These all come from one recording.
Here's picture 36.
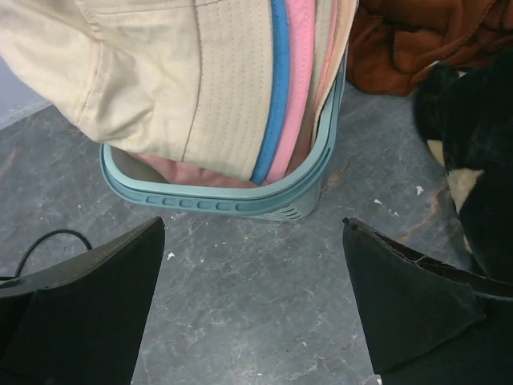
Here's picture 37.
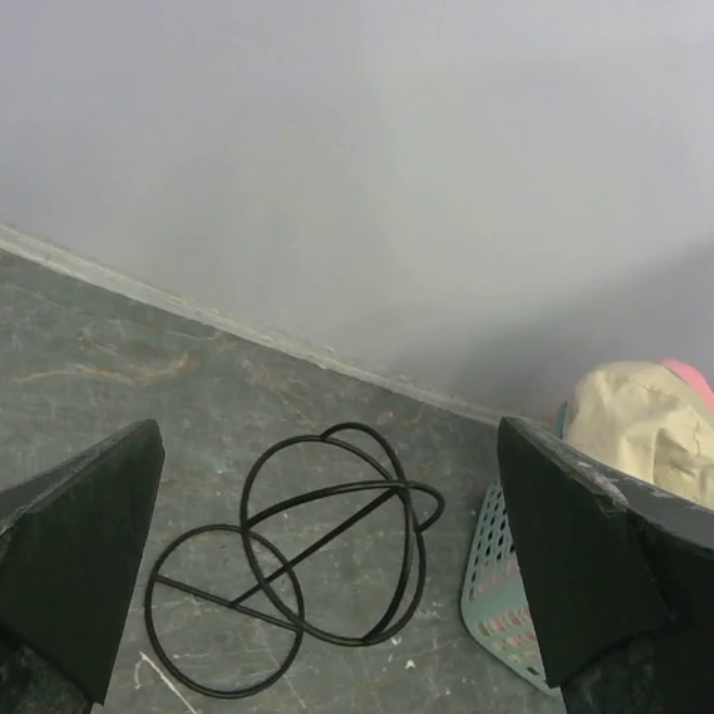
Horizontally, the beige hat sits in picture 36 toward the left.
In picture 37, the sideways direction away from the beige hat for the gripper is left.
